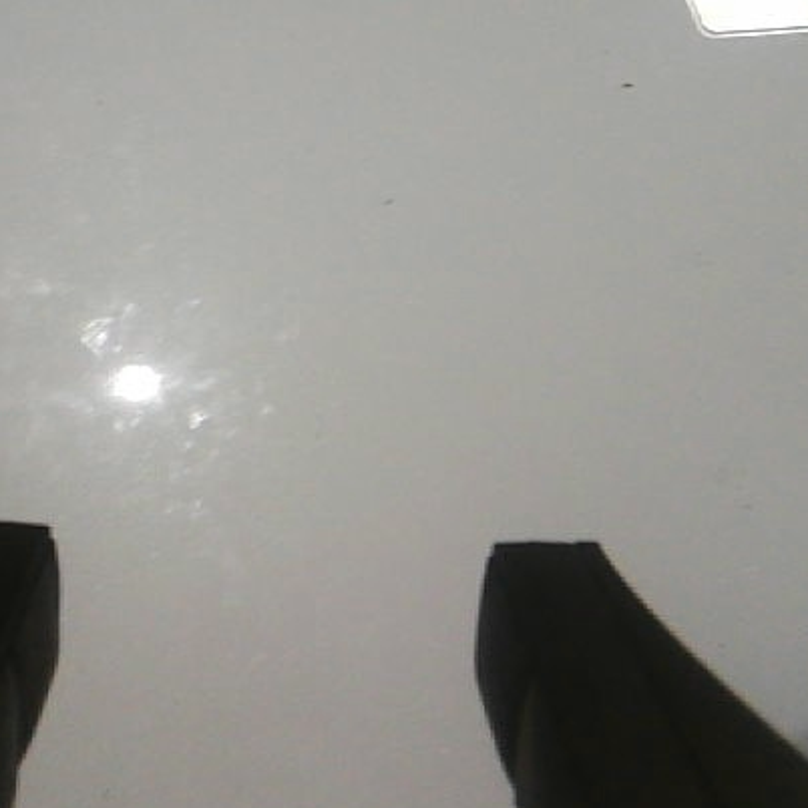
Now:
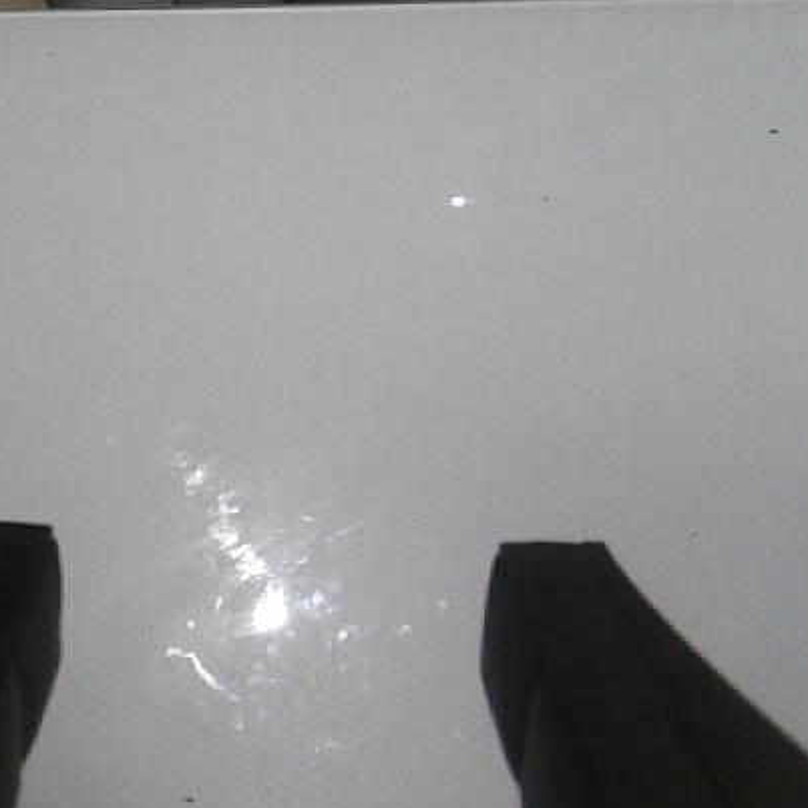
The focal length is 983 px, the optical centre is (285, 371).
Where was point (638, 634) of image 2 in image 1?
on the gripper
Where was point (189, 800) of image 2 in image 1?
out of view
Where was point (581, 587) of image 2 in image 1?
on the gripper
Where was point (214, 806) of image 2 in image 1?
out of view
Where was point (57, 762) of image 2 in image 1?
out of view
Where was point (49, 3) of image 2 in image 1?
out of view
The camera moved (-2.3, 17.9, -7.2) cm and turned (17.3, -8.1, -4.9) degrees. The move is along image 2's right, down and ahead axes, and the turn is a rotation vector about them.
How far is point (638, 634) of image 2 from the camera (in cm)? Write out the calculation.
Same point in image 1: it moves with the camera, so can't triangulate
Depth ≈ 9.4 cm
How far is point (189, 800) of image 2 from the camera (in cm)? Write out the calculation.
Same point in image 1: out of view, so can't triangulate
Depth ≈ 36.0 cm
